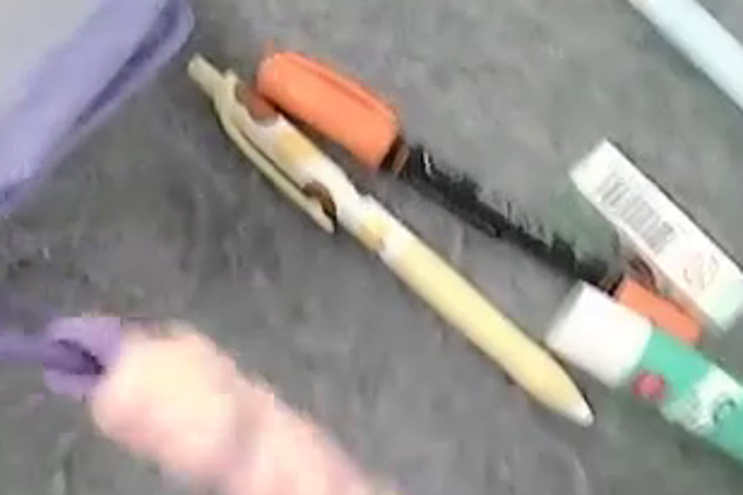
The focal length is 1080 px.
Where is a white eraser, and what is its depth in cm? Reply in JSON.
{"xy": [657, 231], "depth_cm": 29.2}
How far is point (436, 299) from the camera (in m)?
0.291
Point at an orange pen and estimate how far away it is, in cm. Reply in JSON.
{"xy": [373, 135], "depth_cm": 29.5}
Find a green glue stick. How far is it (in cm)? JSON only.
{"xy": [698, 395], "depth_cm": 28.4}
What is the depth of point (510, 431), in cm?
29.5
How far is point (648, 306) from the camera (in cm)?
29.4
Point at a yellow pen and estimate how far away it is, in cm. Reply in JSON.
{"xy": [419, 287], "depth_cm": 29.2}
